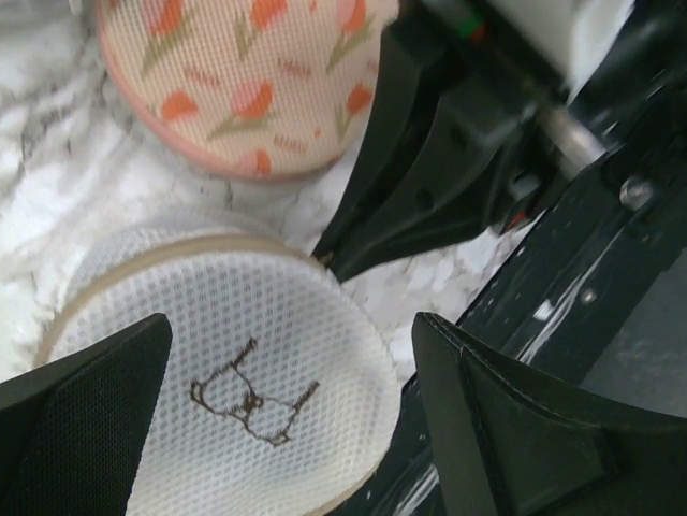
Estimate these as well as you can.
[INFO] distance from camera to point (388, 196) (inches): 7.4
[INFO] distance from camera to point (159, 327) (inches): 5.2
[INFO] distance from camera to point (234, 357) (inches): 7.7
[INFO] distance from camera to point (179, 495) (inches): 8.1
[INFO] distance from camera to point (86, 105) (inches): 11.2
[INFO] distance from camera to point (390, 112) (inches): 6.4
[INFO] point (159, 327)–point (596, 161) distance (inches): 5.1
